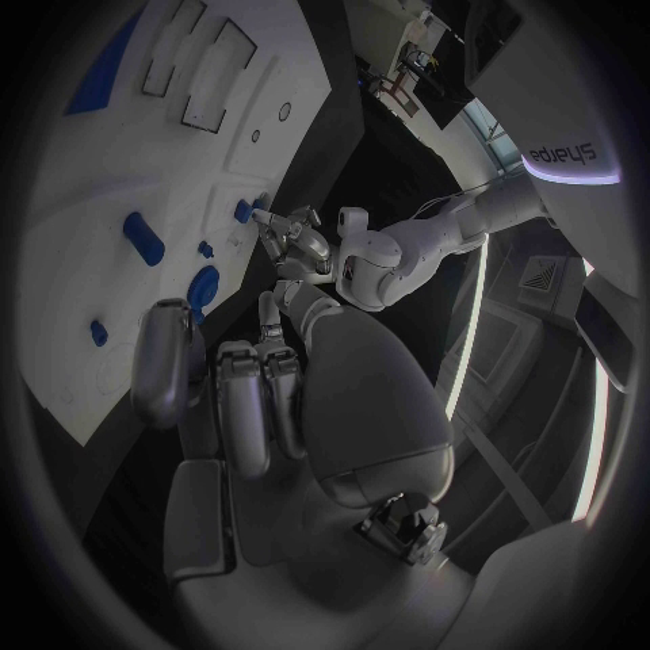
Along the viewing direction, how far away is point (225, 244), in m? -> It's about 0.252 m away.
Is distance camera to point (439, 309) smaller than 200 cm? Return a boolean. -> true
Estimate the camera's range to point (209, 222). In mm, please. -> Roughly 183 mm.
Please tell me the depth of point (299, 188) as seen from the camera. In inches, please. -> It's roughly 15.6 in from the lens.
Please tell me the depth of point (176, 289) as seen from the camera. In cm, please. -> It's roughly 19.4 cm from the lens.
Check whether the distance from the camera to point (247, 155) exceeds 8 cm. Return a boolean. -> true
